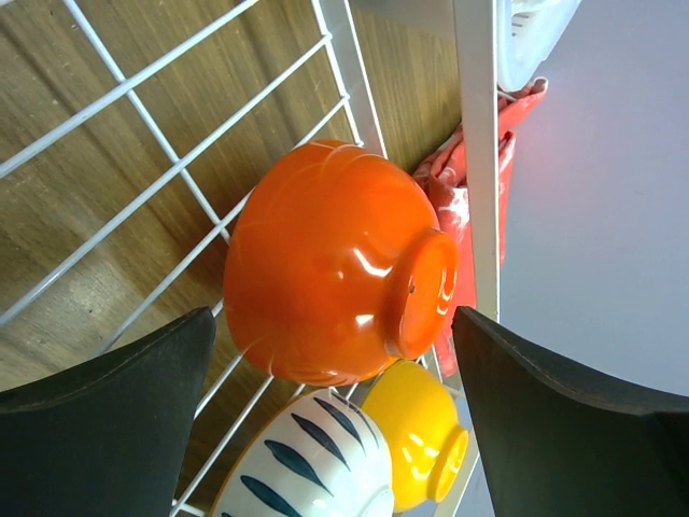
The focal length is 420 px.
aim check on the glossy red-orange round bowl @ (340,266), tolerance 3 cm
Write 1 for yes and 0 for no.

1

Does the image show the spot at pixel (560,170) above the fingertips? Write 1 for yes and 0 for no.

1

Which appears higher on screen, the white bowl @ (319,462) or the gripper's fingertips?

the gripper's fingertips

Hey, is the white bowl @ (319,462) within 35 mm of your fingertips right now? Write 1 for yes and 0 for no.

0

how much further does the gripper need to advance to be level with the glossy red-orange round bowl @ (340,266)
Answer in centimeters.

0.9

